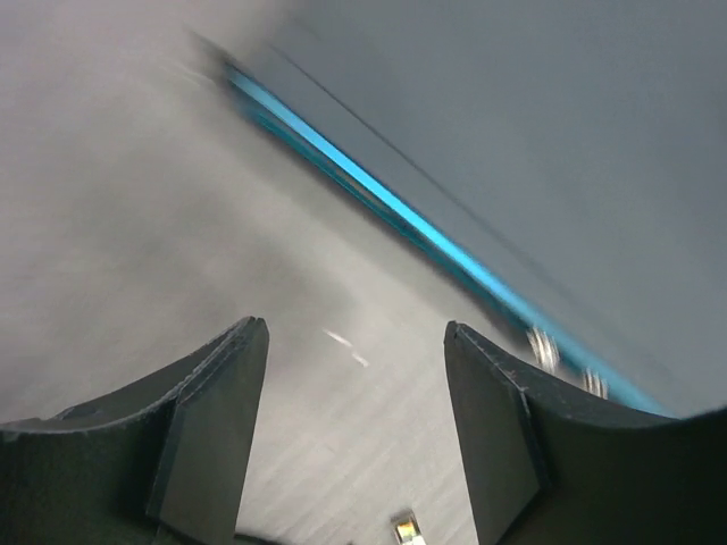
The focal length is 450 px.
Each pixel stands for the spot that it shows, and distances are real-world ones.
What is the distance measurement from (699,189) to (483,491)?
0.214 m

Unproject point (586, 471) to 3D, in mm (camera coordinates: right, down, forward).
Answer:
(29, 26, 58)

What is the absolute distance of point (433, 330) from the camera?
9.73 inches

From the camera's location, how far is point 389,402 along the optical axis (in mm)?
244

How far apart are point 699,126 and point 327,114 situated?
19.1cm

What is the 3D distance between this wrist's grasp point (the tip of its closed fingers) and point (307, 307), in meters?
0.085

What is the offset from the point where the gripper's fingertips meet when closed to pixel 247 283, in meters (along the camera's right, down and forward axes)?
(-0.055, -0.014, 0.073)

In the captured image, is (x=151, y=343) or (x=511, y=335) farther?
(x=511, y=335)

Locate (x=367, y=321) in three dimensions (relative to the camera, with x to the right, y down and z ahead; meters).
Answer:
(0.002, 0.025, 0.238)

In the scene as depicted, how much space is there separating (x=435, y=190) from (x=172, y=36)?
0.468 feet

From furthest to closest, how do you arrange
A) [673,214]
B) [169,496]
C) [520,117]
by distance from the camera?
[673,214] → [520,117] → [169,496]

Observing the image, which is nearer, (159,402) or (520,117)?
(159,402)

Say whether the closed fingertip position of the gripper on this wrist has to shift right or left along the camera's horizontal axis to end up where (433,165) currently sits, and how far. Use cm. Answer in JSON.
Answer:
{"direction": "right", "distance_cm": 3.5}

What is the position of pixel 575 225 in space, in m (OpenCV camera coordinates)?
(0.102, -0.024, 0.215)

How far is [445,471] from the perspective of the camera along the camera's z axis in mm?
255

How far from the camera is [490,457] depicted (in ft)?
0.330

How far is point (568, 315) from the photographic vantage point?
21.9 centimetres

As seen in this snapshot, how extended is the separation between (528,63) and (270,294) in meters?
0.166

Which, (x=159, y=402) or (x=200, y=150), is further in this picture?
(x=200, y=150)

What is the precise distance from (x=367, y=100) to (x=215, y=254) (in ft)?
0.344

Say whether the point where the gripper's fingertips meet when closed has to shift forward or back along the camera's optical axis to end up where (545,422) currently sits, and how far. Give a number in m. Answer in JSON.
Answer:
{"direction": "back", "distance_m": 0.078}

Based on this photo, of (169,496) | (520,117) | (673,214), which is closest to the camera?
(169,496)

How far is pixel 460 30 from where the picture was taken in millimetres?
200

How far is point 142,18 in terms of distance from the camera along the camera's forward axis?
203 millimetres

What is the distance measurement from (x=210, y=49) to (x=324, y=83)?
0.056m

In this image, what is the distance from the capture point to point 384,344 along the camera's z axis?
0.241 metres

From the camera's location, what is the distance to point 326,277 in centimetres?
23.2
